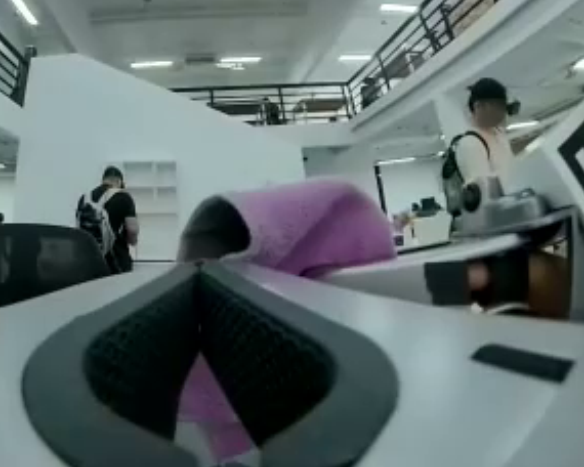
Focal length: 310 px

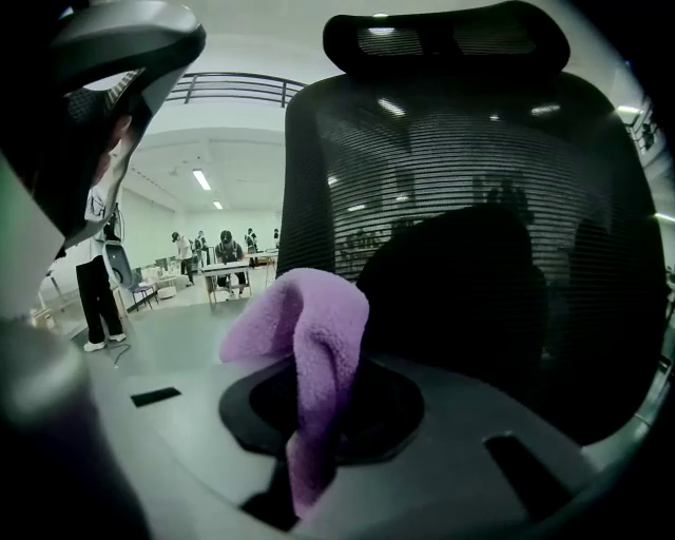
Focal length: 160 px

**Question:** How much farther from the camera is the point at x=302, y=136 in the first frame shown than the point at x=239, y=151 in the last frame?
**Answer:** 2.89 m

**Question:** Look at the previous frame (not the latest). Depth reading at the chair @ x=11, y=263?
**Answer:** around 0.42 m

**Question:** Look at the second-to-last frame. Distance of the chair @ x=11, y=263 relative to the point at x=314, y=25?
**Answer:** around 6.70 m

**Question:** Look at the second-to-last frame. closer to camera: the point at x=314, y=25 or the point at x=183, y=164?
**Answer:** the point at x=183, y=164

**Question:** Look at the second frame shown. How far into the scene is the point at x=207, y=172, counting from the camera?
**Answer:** around 2.52 m

